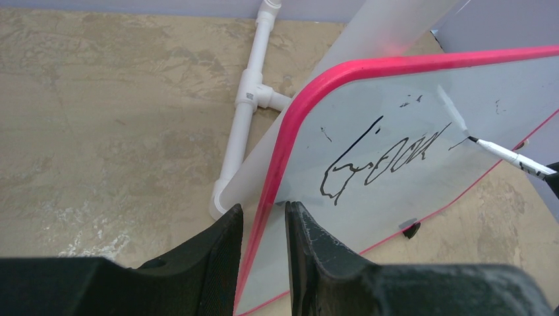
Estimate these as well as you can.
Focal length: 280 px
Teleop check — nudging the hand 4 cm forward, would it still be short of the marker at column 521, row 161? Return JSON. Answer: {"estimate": true}
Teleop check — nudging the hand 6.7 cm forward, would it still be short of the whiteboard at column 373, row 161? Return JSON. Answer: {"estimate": false}
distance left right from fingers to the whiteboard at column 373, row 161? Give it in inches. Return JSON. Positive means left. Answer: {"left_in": -2.4}
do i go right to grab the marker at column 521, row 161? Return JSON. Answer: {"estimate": true}
